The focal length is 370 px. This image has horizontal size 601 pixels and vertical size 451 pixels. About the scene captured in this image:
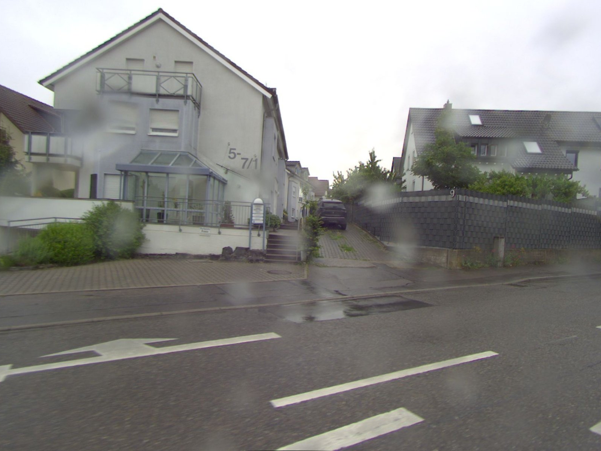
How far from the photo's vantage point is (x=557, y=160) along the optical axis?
2690 cm

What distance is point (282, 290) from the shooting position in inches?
326

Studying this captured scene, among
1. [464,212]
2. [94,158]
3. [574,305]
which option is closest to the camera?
[574,305]

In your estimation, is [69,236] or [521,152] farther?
[521,152]

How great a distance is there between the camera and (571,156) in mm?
29351

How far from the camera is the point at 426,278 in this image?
10769 mm

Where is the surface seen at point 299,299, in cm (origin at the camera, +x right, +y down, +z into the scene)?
(-3, 246, 1278)

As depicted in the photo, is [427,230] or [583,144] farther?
[583,144]

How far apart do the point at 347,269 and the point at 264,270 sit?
264 cm

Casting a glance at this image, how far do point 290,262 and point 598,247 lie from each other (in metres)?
16.4

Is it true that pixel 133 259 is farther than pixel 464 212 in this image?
No

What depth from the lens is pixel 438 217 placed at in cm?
1358

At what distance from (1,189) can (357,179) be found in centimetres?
1933

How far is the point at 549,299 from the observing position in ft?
27.6

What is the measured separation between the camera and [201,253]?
1377 cm

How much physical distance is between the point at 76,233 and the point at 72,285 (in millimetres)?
4781

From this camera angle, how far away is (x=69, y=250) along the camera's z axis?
11.4 metres

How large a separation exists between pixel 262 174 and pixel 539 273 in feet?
40.2

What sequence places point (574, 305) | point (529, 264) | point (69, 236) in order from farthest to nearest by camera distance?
point (529, 264)
point (69, 236)
point (574, 305)

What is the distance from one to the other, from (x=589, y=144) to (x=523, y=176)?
6.97 meters

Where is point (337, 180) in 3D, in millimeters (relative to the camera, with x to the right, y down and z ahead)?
(3617, -4214, 36301)

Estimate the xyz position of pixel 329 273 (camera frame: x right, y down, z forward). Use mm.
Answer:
(857, 1353, 10877)

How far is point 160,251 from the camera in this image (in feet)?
45.8
